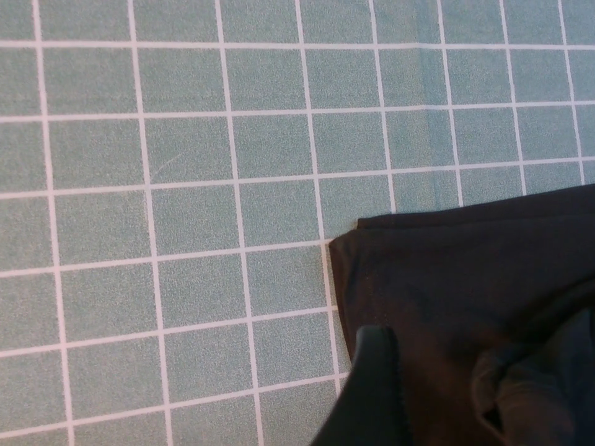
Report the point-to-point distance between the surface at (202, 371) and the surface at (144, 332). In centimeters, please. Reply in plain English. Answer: About 4cm apart.
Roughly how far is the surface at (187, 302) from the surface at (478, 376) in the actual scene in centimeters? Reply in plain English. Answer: Around 17cm.
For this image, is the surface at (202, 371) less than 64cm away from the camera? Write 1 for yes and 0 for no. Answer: 1
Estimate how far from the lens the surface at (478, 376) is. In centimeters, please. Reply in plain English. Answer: Approximately 32cm.
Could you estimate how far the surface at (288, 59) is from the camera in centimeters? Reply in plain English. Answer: 33cm from the camera.
